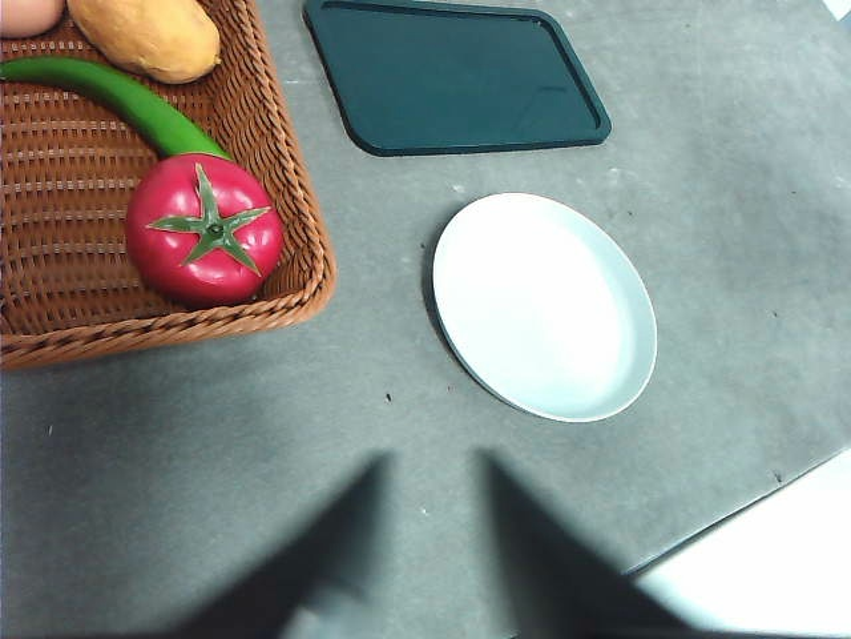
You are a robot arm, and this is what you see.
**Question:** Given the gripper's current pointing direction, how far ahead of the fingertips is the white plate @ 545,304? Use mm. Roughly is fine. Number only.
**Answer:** 331

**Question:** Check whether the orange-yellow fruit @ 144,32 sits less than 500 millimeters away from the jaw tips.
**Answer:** Yes.

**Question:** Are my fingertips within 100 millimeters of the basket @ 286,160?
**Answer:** No.

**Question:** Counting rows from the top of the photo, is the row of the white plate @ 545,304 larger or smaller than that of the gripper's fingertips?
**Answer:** Smaller.

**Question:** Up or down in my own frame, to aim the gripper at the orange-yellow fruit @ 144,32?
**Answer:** up

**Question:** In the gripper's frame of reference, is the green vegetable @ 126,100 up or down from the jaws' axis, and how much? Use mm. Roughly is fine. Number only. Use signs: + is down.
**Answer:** -67

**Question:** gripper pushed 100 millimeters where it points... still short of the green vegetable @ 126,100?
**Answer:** Yes.

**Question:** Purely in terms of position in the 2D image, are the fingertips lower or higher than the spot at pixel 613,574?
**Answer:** Higher.

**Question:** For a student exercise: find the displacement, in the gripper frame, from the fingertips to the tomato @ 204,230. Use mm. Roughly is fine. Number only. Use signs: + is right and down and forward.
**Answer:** [-115, -7, +191]

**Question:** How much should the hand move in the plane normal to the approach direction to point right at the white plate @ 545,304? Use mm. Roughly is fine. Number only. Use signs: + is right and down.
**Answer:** [+83, +79]

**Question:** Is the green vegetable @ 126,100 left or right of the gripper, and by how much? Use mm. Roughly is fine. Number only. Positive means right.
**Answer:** -183

